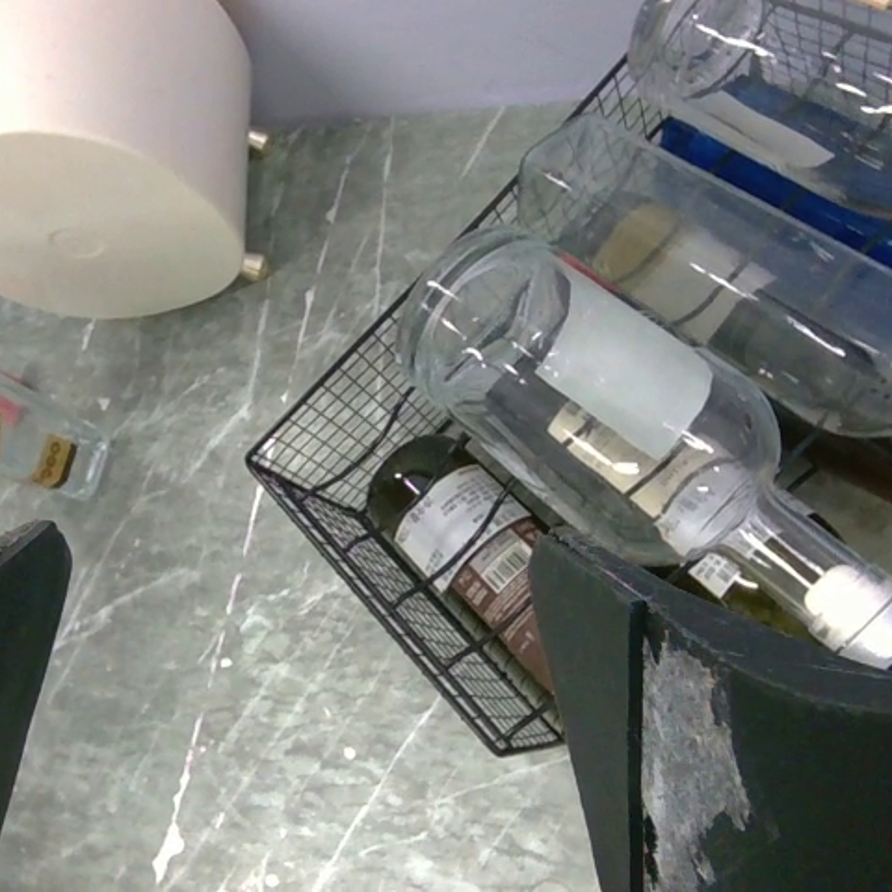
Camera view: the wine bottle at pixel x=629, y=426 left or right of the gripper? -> Easy: right.
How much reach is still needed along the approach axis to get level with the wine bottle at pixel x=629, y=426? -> The wine bottle at pixel x=629, y=426: 132 mm.
